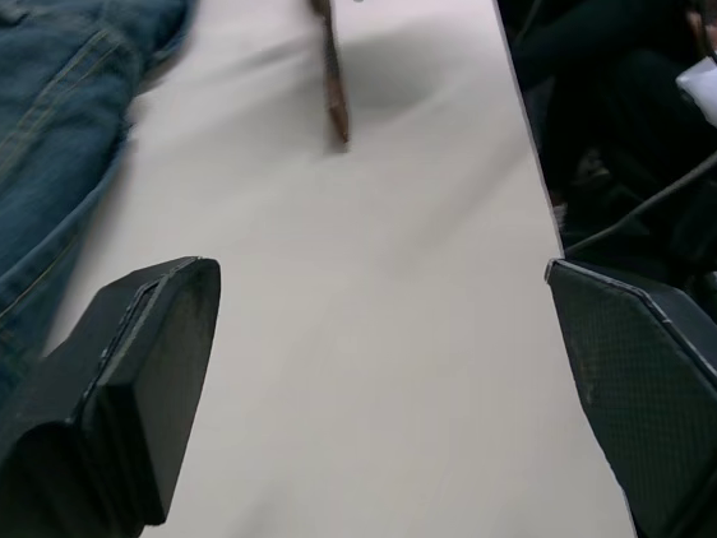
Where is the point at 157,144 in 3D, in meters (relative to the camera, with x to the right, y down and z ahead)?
(-0.097, -0.060, 0.238)

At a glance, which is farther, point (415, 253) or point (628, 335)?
point (415, 253)

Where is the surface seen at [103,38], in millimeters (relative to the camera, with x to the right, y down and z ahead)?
(-130, -117, 249)

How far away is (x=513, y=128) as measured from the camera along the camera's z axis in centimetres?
30.9

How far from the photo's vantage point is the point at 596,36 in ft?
3.183

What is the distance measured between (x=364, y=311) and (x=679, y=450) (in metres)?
0.134

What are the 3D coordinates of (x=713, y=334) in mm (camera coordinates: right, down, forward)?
(48, 9, 68)

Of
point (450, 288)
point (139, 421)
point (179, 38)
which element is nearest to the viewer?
point (139, 421)

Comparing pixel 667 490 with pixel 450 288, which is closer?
pixel 667 490

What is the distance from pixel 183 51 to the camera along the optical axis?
301mm

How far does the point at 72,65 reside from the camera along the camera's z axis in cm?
23.4

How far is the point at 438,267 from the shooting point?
0.217 metres

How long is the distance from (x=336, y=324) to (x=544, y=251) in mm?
111

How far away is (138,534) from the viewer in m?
0.068

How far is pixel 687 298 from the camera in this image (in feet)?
0.245

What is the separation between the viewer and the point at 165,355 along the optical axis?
6.8 cm

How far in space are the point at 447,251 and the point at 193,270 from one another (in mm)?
156

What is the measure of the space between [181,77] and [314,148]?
3.73 inches

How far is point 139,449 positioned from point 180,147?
20.3cm

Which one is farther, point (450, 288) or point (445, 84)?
point (445, 84)

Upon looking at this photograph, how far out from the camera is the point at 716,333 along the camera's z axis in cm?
6.8

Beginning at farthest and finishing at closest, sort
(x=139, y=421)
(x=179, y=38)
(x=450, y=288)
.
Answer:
(x=179, y=38), (x=450, y=288), (x=139, y=421)
